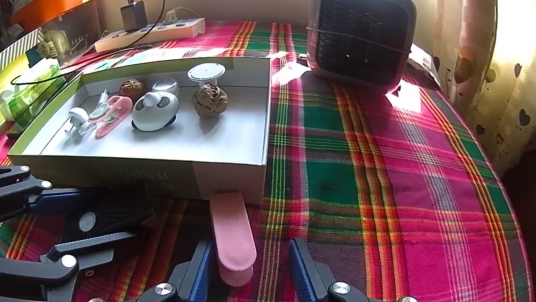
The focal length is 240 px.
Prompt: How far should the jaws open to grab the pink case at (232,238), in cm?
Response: Approx. 1.8 centimeters

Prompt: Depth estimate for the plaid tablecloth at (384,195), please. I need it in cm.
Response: Approx. 14.8 centimeters

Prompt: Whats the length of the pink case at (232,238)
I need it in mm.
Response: Approx. 51 millimeters

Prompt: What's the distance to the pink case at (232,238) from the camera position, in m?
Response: Approx. 0.110 meters

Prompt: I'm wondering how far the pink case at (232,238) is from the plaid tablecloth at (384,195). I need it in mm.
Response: Approx. 113 millimeters

